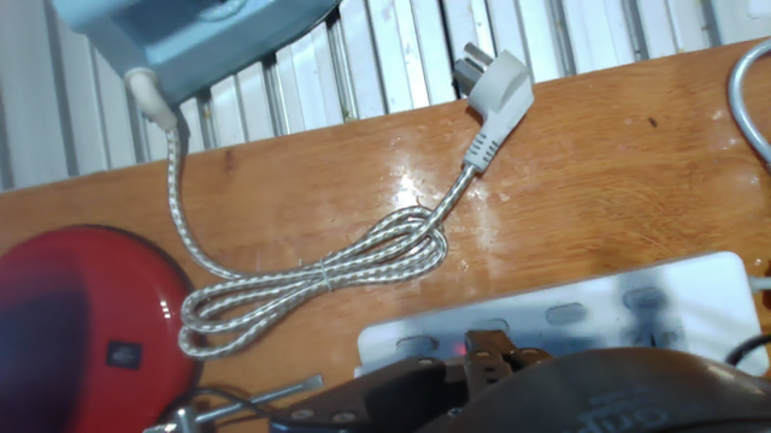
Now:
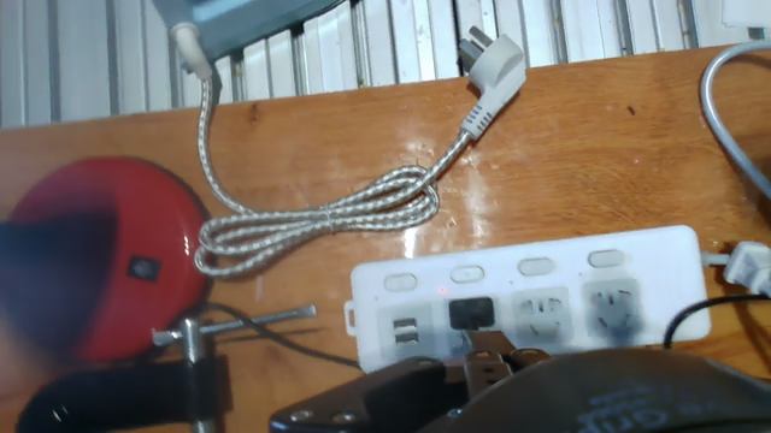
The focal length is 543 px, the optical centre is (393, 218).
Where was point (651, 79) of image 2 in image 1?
[671, 86]
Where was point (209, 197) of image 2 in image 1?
[188, 263]
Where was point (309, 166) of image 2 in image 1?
[297, 216]
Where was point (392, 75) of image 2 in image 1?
[380, 103]
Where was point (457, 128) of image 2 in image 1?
[459, 159]
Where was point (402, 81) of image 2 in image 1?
[392, 110]
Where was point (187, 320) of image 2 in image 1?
[179, 410]
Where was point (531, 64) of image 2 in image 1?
[536, 79]
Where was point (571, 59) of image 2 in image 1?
[580, 69]
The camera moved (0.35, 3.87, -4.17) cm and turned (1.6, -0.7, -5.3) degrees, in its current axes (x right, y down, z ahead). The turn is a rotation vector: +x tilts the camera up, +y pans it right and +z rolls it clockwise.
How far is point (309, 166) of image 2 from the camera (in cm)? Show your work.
Match in image 1: (297, 216)
Lens distortion: small
Without the rotation = (297, 216) rotated by (-1.6, 0.7, 5.3) degrees = (304, 223)
Disparity in y = 223 − 166 = 57 px
Pixels from centre = 223 − 218 = 5 px
Depth = (focal length × move down − pixels from centre × move ahead) / disparity = (543 × 3.87 − 5 × (-4.17)) / 57 = (2101.41 − (-20.85)) / 57 = 2122.26 / 57 = 37.2 cm
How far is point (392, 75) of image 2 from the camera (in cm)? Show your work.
Match in image 1: (380, 103)
Lens distortion: small
Without the rotation = (380, 103) rotated by (-1.6, 0.7, 5.3) degrees = (397, 118)
Disparity in y = 118 − 75 = 43 px
Pixels from centre = 118 − 218 = -100 px
Depth = (focal length × move down − pixels from centre × move ahead) / disparity = (543 × 3.87 − (-100) × (-4.17)) / 43 = (2101.41 − 417) / 43 = 1684.41 / 43 = 39.2 cm
